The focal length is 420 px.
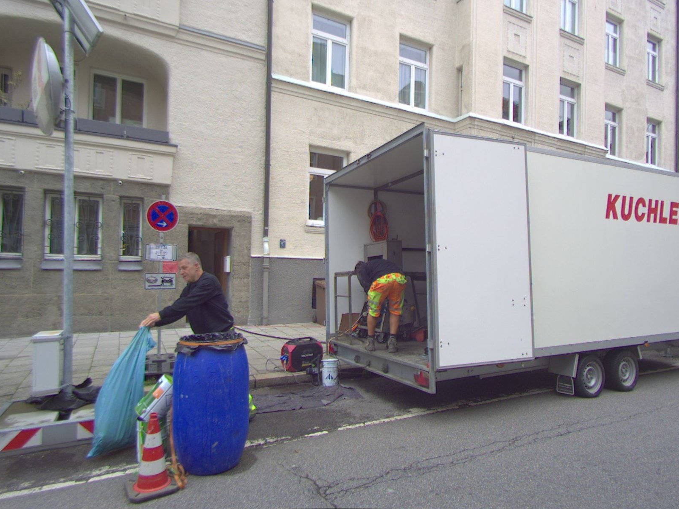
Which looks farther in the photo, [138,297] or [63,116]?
[138,297]

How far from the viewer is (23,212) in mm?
8028

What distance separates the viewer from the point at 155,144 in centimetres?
898

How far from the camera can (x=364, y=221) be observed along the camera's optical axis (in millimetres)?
6679

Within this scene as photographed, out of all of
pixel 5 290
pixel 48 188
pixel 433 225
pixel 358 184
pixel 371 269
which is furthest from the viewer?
pixel 48 188

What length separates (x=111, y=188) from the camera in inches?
343

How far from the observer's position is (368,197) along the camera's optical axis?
6.71 m

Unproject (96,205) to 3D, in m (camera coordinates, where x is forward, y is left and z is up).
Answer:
(8.77, 5.08, 0.99)

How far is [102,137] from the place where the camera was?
8523mm

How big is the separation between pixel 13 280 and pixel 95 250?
57.4 inches

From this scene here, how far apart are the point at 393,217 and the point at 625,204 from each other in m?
3.23

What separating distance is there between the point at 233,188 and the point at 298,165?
5.91ft

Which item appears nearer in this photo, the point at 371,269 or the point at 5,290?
the point at 371,269

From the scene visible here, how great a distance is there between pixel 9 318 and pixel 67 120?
214 inches

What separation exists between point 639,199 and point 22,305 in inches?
413

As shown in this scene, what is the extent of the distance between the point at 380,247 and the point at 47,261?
6.64 meters

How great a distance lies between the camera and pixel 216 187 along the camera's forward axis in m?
9.76

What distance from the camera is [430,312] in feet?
13.2

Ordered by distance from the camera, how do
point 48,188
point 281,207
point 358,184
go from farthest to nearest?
point 281,207, point 48,188, point 358,184

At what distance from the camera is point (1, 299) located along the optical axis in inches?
308

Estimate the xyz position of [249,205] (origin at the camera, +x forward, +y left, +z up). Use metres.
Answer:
(10.11, 2.17, 1.14)

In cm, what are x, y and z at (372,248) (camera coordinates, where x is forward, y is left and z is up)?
(653, -52, 8)

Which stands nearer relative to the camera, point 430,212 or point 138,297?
point 430,212
